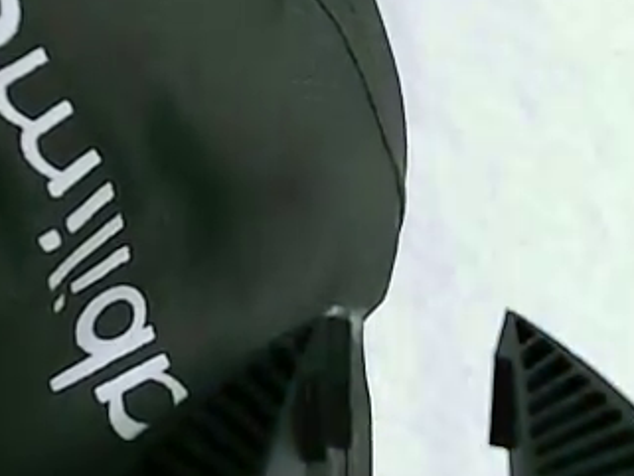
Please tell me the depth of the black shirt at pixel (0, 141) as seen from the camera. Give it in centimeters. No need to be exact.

Roughly 13 cm.

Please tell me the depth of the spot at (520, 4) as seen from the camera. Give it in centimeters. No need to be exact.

Roughly 18 cm.

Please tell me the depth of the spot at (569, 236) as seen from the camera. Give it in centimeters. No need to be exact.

Roughly 19 cm.

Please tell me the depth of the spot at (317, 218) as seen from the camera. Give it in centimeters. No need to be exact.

Roughly 16 cm.

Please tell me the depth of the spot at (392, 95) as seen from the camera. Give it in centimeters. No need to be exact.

Roughly 18 cm.

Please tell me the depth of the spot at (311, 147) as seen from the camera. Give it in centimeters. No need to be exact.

Roughly 16 cm.

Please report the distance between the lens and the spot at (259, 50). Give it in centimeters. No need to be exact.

Roughly 16 cm.

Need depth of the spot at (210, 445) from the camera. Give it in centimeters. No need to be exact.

Roughly 10 cm.

